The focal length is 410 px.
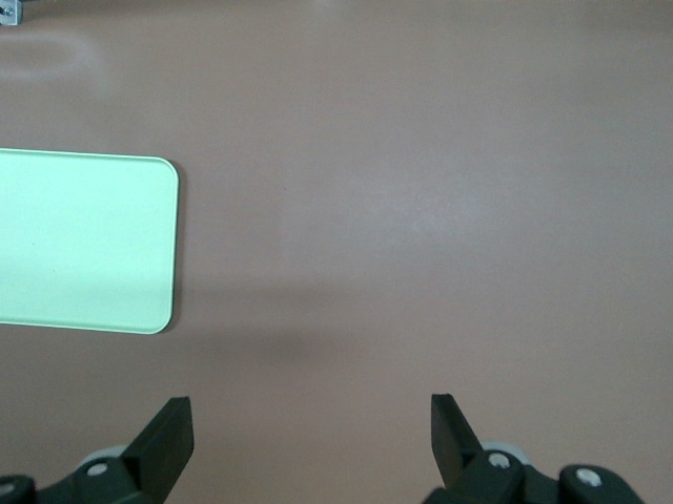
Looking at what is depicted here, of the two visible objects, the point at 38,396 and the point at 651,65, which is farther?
the point at 38,396

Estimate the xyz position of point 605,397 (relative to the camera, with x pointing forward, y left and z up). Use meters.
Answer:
(0.592, -0.391, -0.212)

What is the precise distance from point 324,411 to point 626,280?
0.483 m

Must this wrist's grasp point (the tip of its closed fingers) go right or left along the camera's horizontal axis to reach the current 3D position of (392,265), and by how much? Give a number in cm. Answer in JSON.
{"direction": "right", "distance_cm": 9.0}

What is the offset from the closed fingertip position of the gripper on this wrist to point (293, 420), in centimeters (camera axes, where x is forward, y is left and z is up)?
(44.9, 5.8, -19.3)

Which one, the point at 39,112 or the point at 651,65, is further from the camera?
the point at 39,112

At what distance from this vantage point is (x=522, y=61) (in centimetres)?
58.5

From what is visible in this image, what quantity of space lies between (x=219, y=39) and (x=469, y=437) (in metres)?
0.650

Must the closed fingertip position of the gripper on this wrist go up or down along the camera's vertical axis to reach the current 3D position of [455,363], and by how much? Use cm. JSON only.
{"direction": "down", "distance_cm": 10.3}

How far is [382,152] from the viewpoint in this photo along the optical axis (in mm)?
597

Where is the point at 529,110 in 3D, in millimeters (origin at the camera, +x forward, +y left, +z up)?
(586, -276, 208)

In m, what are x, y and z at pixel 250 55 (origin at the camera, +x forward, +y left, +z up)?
(0.601, 0.131, 0.296)

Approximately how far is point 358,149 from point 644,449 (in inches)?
23.97

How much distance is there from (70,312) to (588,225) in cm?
78.6

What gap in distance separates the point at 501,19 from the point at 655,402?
60.3cm

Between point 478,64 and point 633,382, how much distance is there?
51.8cm

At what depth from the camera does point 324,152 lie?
601mm

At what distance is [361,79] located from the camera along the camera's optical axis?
59.5 cm

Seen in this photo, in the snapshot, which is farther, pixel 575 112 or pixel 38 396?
pixel 38 396

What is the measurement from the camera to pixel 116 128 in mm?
612

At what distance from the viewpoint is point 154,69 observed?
60.8 cm

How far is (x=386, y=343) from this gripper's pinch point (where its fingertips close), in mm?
454

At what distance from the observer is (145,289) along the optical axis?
24.15 inches

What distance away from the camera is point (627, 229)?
1.918 ft

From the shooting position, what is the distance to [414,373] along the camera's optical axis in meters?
0.603
